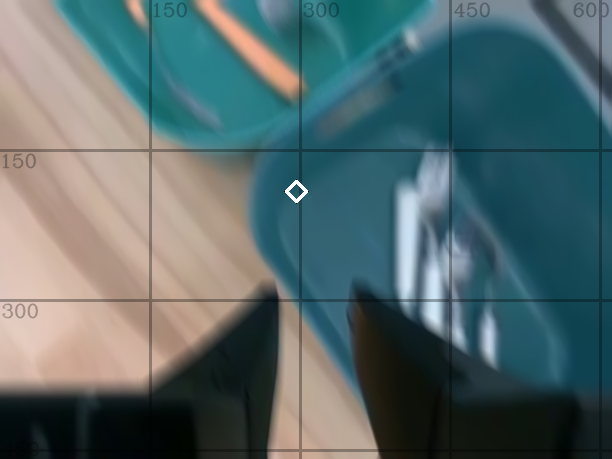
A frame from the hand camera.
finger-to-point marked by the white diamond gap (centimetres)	20.1
